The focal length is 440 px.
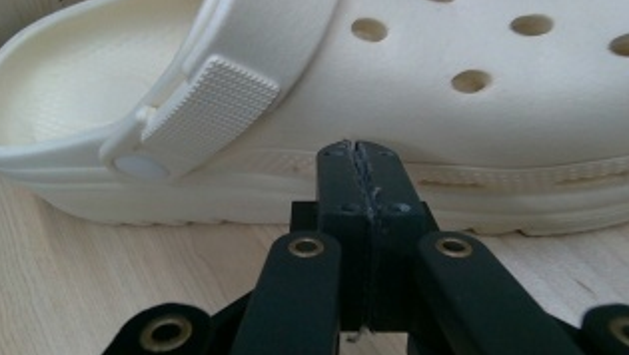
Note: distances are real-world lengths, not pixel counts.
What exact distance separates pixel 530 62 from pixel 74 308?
0.183 m

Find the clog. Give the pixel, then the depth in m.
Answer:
(496, 46), 0.094 m

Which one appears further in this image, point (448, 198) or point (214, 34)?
point (448, 198)

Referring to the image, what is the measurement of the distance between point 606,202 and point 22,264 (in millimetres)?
223

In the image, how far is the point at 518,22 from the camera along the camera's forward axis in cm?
10.1

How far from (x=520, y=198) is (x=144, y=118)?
10.1 cm

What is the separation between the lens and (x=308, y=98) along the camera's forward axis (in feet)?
0.340

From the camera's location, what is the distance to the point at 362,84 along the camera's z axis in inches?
4.23

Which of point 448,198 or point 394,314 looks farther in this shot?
point 448,198

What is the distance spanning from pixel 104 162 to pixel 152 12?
2.88 inches

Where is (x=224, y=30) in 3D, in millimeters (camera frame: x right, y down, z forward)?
(-18, -29, 84)

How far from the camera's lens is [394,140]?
0.342 ft

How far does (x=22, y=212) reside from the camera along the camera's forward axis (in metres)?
0.205

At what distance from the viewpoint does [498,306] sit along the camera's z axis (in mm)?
59

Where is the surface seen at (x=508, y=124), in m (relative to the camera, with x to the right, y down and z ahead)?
(0.051, -0.014, 0.114)

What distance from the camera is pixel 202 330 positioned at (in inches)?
2.27

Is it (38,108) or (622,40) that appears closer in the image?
(622,40)

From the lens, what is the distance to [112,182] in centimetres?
15.4
